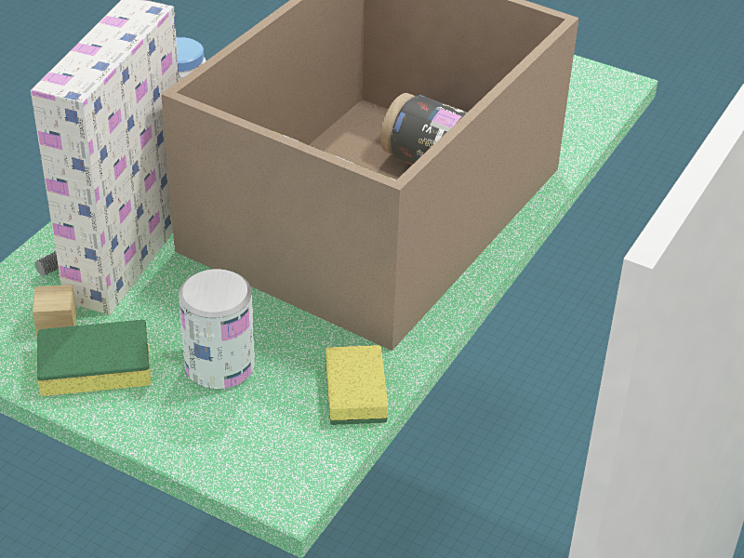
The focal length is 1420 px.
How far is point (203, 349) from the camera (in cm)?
145.4
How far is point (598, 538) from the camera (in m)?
1.117
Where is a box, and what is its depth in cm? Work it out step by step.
Pixel: (109, 151)
Edges: (105, 16), (105, 312)
Size in pixels = 312 - 16 = 296 px
Actual size: about 32.4 cm
Distance from the camera = focal length * actual size / size in pixels = 1420 * 32.4 / 296 = 155.4 cm
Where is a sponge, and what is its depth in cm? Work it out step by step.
Pixel: (93, 357)
Edges: (38, 362), (148, 352)
Size in pixels = sqrt((148 - 38)^2 + (362 - 352)^2) = 110 px
Actual size: about 11.4 cm
Distance from the camera = focal length * actual size / size in pixels = 1420 * 11.4 / 110 = 147.2 cm
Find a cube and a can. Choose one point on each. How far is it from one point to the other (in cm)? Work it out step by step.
Cube: at (54, 307), depth: about 152.4 cm
Can: at (217, 328), depth: about 143.3 cm
Difference across the image: about 18.6 cm
Depth difference = 152.4 - 143.3 = 9.1 cm
Total distance = sqrt(difference across the image^2 + depth difference^2) = sqrt(18.6^2 + 9.1^2) = 20.7 cm
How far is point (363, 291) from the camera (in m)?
1.517
